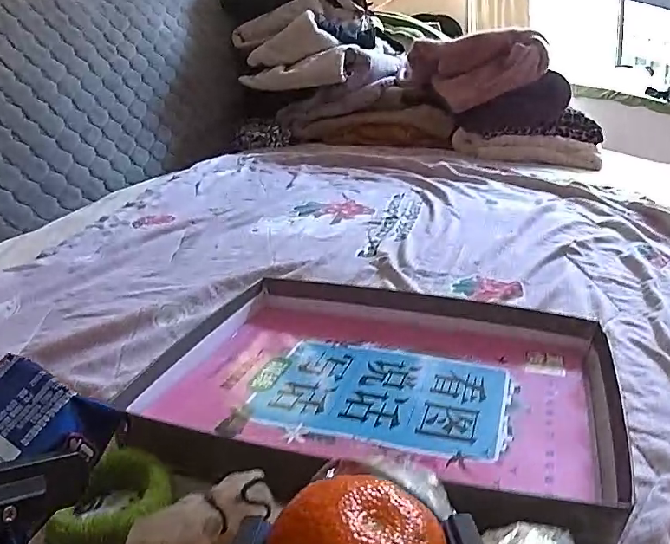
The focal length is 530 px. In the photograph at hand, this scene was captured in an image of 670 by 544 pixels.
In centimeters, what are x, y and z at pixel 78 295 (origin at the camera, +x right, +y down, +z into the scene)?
(-27.8, 1.4, 53.4)

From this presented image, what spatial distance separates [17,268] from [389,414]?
20.83 inches

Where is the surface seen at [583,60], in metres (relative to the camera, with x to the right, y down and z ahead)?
(1.500, -1.414, 2.913)

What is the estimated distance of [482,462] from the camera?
0.921ft

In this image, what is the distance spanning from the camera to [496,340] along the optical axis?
42.3 centimetres

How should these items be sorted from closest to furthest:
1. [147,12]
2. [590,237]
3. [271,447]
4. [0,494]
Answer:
[0,494]
[271,447]
[590,237]
[147,12]

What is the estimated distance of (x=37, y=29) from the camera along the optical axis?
2.787ft

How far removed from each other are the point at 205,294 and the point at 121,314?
0.276 feet

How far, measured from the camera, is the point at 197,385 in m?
0.368

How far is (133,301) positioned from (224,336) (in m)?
0.143

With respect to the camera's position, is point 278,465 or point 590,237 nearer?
point 278,465

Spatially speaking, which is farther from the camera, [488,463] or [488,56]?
[488,56]

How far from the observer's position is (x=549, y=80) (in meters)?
1.200

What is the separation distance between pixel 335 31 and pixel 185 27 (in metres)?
0.410

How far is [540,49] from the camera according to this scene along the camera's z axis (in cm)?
118.3

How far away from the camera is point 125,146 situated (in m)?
1.098

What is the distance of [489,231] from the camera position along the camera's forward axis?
680 millimetres

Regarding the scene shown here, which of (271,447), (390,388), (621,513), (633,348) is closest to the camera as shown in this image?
(621,513)

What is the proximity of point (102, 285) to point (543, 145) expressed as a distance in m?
1.066

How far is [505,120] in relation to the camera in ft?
4.077

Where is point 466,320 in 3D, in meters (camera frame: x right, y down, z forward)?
(0.110, 0.039, 0.437)

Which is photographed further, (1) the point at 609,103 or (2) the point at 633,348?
(1) the point at 609,103

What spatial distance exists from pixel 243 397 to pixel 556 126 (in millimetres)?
1179
